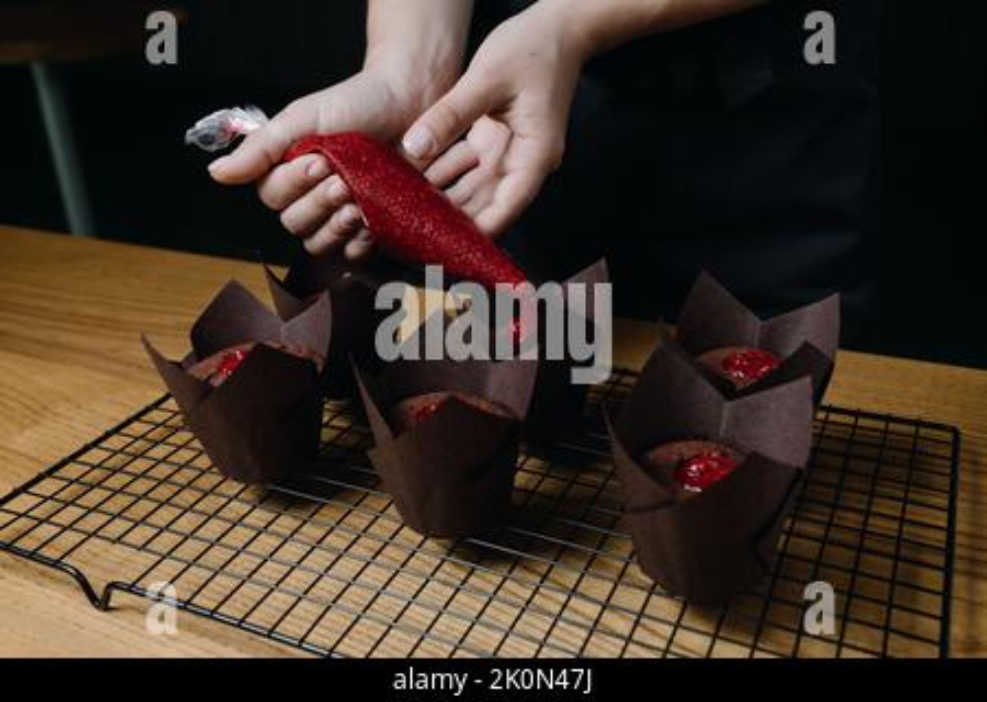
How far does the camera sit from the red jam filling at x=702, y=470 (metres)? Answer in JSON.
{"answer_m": 0.593}
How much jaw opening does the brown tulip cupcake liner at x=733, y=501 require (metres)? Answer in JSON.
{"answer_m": 0.087}
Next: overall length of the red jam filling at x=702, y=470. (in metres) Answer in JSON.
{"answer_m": 0.025}
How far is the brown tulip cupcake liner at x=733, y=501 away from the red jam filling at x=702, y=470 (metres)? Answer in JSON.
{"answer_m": 0.046}
